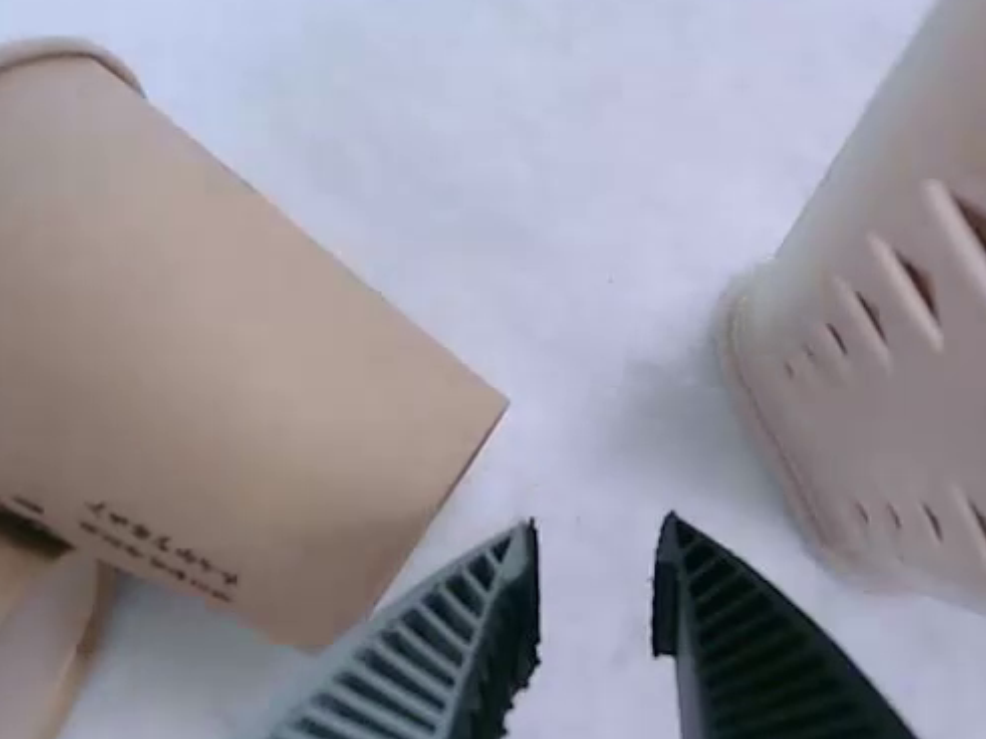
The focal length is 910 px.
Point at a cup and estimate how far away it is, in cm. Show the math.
Location: (171, 350)
Opposite edges: (14, 512), (276, 208)
Apparent size = sqrt((276 - 14)**2 + (512 - 208)**2) = 401 px
Actual size ~ 5.7 cm
Distance from the camera = focal length * actual size / apparent size = 910 * 5.7 / 401 = 12.9 cm
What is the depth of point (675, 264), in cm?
18.0
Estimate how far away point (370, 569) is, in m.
0.13
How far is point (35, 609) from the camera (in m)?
0.14
